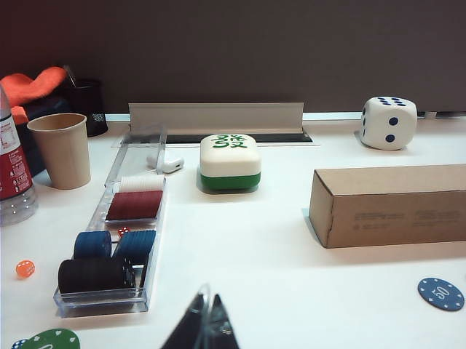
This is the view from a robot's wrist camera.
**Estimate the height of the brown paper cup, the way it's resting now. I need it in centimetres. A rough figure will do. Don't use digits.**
Nine centimetres

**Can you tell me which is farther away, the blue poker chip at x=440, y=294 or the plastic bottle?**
The plastic bottle

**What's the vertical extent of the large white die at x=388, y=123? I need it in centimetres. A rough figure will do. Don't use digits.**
Eight centimetres

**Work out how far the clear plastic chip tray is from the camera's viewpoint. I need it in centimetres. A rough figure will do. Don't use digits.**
Fifty-six centimetres

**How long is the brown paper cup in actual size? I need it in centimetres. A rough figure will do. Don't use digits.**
Eleven centimetres

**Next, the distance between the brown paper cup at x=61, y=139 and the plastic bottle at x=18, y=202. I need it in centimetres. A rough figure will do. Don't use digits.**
Nine centimetres

